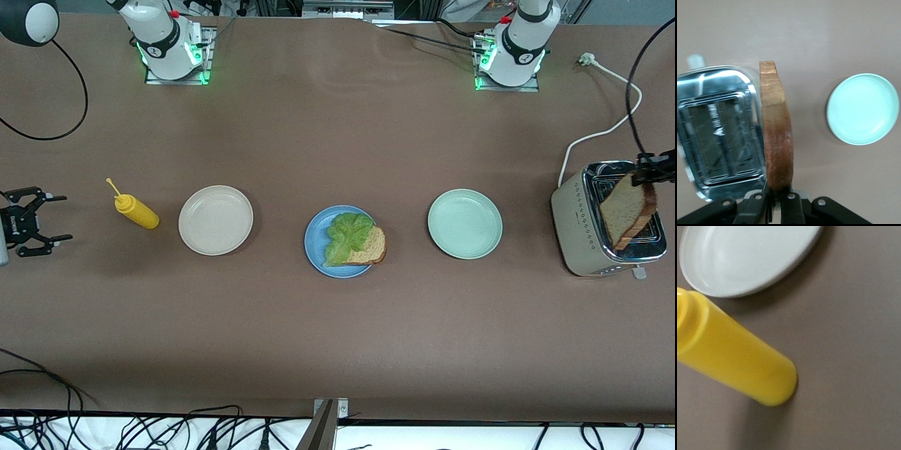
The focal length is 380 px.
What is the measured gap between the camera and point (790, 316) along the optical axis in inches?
14.56

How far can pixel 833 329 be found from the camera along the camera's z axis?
1.128 feet

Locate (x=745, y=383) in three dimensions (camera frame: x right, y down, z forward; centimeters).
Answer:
(-3.3, 3.4, 28.6)

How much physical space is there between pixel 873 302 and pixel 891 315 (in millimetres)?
21

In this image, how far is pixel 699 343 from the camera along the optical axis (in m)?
0.228

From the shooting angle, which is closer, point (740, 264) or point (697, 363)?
point (697, 363)

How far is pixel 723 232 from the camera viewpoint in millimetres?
462

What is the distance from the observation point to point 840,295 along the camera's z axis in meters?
0.354

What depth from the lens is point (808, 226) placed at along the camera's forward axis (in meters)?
0.395

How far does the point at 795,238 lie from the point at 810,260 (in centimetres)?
3.2

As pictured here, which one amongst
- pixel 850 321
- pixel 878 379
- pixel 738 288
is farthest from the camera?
pixel 738 288

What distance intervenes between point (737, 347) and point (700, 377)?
15.2 cm

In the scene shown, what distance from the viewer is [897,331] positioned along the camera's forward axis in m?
0.316

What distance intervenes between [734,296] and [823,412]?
15.0cm

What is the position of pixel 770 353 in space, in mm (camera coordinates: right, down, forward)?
(-15, 11, 291)

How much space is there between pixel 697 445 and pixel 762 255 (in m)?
0.211

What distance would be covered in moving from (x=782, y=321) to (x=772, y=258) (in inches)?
2.98

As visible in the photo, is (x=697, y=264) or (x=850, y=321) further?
(x=697, y=264)

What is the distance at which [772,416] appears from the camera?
1.102ft

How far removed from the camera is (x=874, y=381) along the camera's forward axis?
0.308 m

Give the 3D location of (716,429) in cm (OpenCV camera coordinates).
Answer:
(-7.0, 8.8, 35.8)

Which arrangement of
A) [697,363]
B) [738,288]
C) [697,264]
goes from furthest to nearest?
[697,264]
[738,288]
[697,363]

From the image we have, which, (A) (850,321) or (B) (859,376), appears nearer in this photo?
(B) (859,376)
